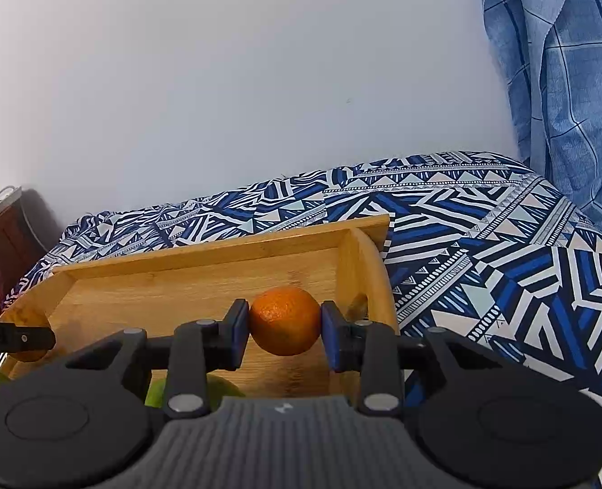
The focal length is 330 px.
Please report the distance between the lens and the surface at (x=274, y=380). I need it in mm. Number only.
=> 173
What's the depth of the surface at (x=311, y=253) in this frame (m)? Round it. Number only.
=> 0.26
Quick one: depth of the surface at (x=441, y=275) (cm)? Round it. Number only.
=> 22
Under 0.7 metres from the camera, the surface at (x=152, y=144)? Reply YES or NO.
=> YES
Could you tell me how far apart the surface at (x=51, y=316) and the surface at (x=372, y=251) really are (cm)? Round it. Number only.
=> 33
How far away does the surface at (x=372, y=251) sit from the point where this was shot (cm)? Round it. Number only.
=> 20
